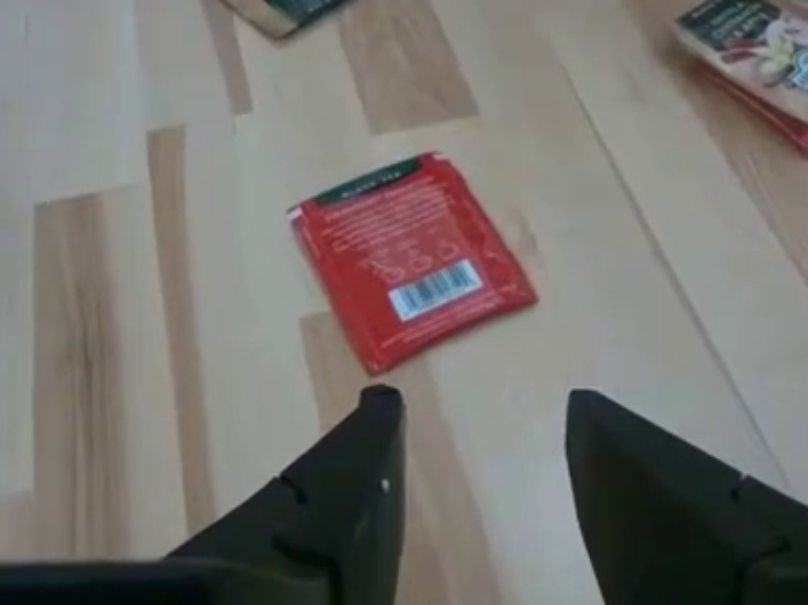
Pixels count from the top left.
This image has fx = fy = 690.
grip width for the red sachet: 6.5 centimetres.
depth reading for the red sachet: 24.1 centimetres.
